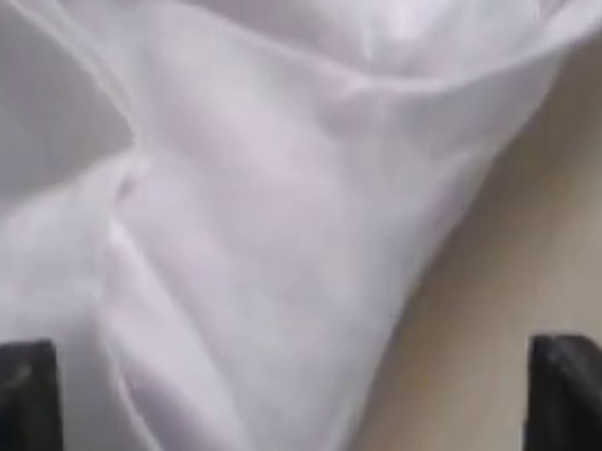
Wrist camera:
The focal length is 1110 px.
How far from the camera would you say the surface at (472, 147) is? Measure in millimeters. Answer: 195 millimeters
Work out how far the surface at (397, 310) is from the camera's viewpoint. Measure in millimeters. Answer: 197 millimeters
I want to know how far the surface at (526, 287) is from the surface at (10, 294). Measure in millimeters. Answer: 101 millimeters
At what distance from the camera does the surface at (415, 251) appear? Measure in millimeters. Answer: 194 millimeters
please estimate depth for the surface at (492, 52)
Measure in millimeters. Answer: 202 millimeters
